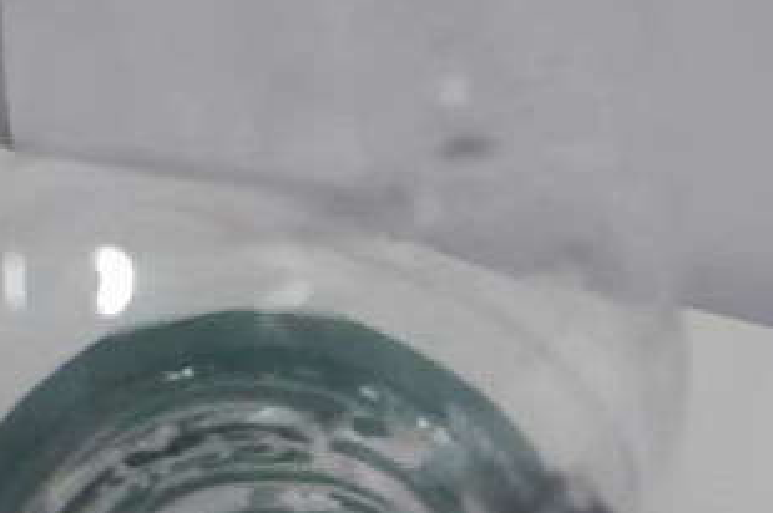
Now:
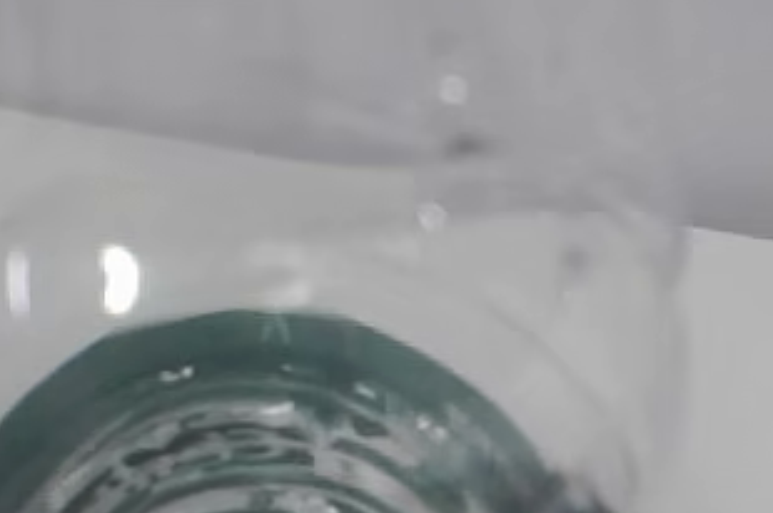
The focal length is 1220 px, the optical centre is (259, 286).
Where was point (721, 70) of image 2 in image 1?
out of view
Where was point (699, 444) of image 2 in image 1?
out of view
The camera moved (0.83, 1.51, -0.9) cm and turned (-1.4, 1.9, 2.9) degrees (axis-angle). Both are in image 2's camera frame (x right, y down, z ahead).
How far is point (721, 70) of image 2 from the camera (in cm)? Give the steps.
Match in image 1: out of view, so can't triangulate
Depth by eye ≈ 38.2 cm
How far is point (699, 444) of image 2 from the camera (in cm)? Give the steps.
Match in image 1: out of view, so can't triangulate
Depth by eye ≈ 30.1 cm
